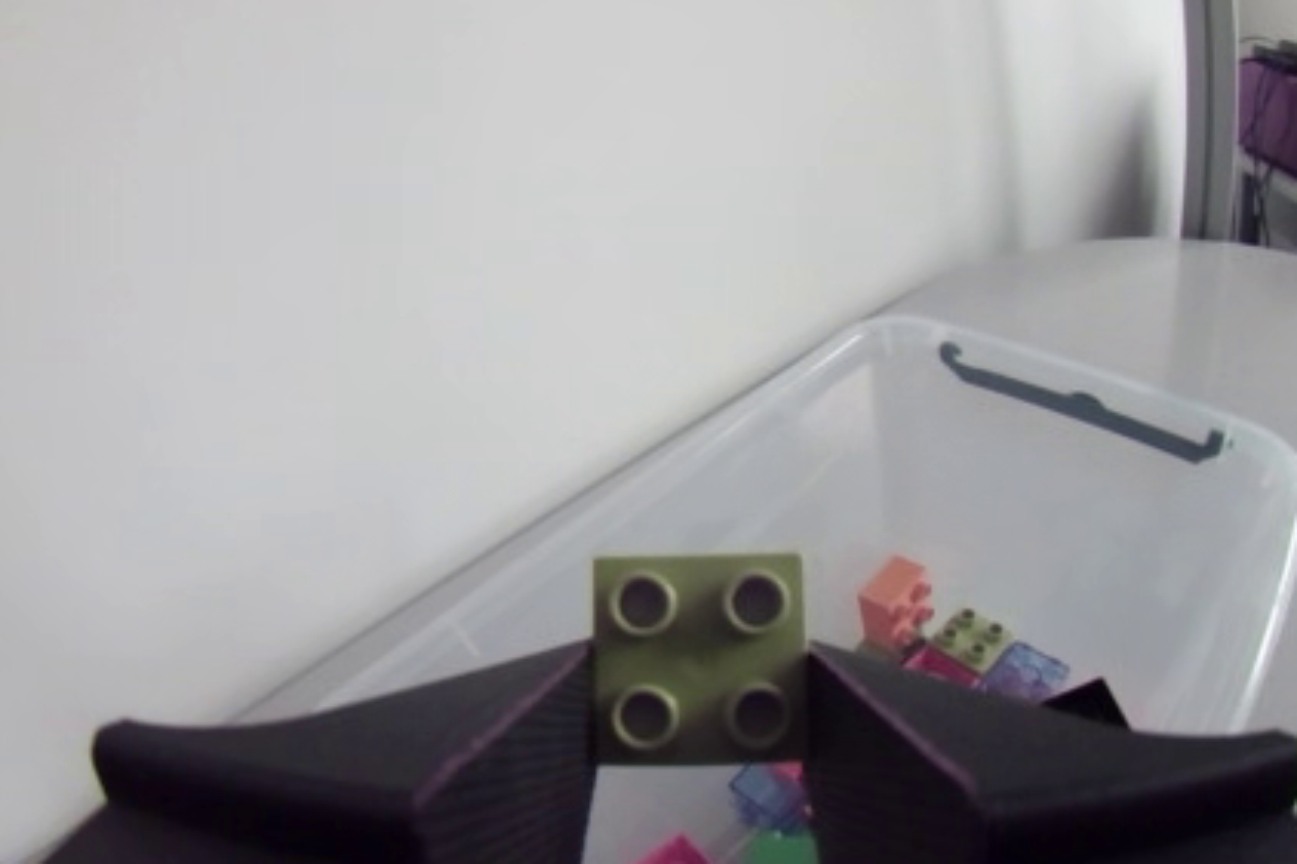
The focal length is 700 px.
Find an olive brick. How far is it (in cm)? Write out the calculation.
Location: (699, 647)
Edge pixels: (699, 554), (699, 764)
Apparent span = 764 - 554 = 210 px
Actual span ≈ 3.1 cm
Distance = focal length * actual span / apparent span = 700 * 3.1 / 210 = 10.3 cm
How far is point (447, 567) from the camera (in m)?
0.495
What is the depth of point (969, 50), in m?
0.630
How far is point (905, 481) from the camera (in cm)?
30.4
